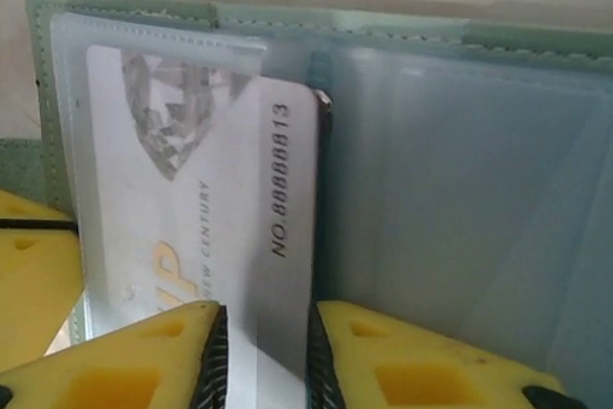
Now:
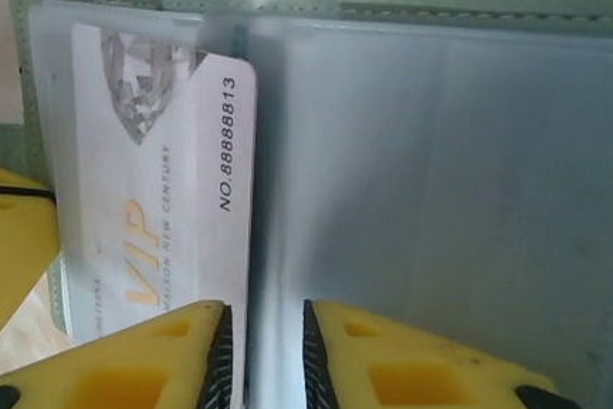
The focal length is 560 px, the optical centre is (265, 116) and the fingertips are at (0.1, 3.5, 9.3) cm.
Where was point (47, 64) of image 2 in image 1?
[69, 83]
